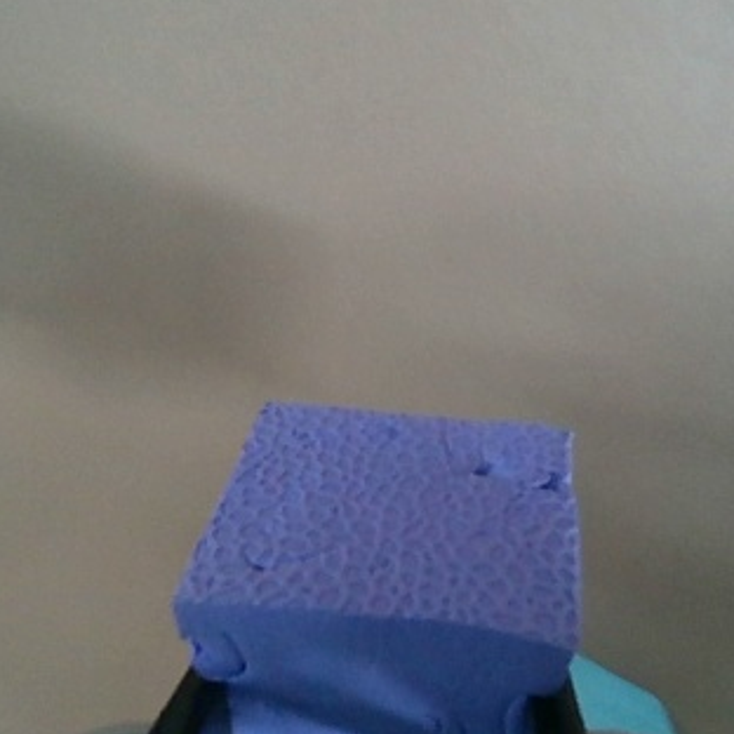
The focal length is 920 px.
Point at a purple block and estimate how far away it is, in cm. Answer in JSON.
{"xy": [382, 577], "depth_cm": 13.6}
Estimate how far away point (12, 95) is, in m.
0.288
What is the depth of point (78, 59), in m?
0.285
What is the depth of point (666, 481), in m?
0.362
